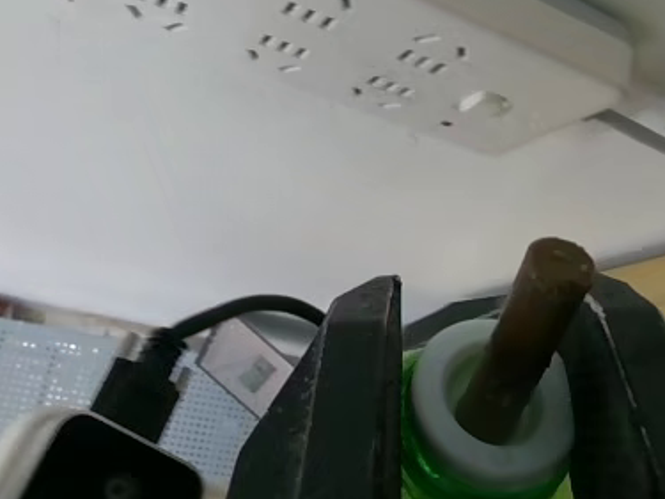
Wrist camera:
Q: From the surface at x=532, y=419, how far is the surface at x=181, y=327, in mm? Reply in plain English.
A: Straight-line distance, the surface at x=532, y=419 to the surface at x=181, y=327: 141 millimetres.
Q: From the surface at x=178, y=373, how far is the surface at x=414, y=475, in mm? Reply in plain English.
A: Straight-line distance, the surface at x=178, y=373 to the surface at x=414, y=475: 127 millimetres.
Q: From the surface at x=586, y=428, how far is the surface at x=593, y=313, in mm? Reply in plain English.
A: Straight-line distance, the surface at x=586, y=428 to the surface at x=593, y=313: 13 millimetres.
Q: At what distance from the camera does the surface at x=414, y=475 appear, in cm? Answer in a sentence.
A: The surface at x=414, y=475 sits 8.2 centimetres from the camera.
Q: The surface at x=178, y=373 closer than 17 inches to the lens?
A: Yes
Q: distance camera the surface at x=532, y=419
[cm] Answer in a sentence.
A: The estimated depth of the surface at x=532, y=419 from the camera is 8.1 centimetres.
